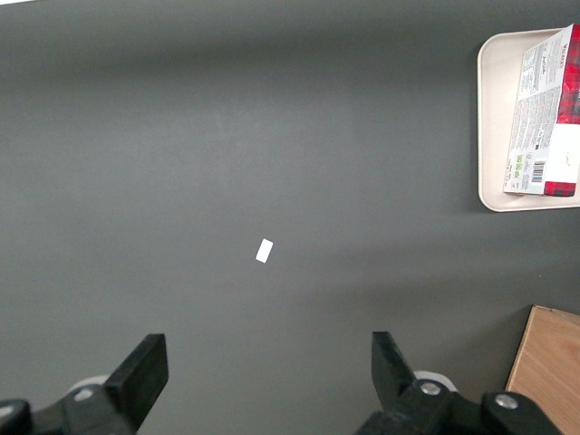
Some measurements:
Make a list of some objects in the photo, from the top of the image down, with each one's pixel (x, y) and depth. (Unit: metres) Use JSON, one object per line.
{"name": "white tray", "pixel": [499, 59], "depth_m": 0.515}
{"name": "red and white box", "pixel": [544, 159], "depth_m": 0.451}
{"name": "small white paper piece", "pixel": [265, 247], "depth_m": 0.569}

